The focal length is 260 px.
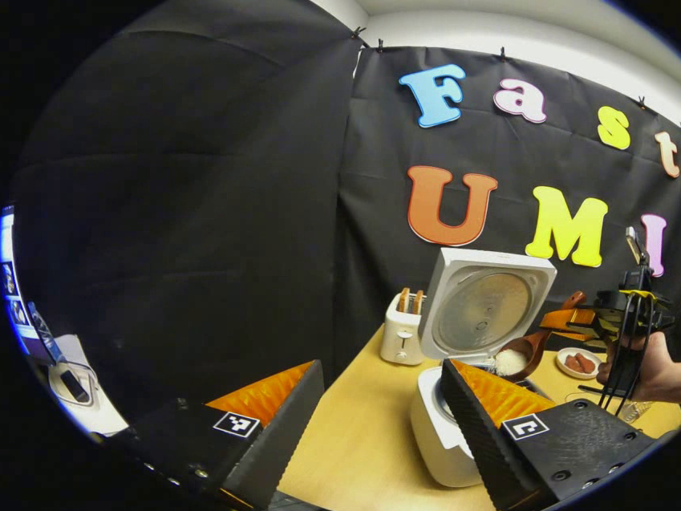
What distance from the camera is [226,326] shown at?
2.104ft

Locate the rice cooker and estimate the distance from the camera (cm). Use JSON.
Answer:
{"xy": [438, 443], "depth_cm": 21.6}

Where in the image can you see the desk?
[362, 451]

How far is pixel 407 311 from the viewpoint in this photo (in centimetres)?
63.7

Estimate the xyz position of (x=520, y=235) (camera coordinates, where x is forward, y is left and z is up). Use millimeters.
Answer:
(690, -587, 77)

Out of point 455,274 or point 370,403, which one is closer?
point 455,274

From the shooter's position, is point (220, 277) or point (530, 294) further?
point (220, 277)

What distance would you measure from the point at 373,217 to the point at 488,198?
40.0 cm

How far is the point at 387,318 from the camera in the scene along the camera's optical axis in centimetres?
59.1

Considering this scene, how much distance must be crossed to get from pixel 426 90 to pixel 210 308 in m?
1.063

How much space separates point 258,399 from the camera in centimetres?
9.8

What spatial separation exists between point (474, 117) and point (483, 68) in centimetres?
28.7

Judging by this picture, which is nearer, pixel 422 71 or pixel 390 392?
pixel 390 392

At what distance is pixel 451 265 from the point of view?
30.4cm

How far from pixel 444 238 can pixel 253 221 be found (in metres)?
0.596

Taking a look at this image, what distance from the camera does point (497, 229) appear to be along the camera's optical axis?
2.359 ft

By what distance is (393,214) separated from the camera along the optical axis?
0.834 meters

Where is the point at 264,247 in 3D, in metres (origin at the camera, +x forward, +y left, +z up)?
(0.694, 0.215, 0.025)

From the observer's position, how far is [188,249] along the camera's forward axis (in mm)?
541

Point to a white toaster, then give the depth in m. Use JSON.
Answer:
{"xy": [402, 332], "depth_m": 0.568}
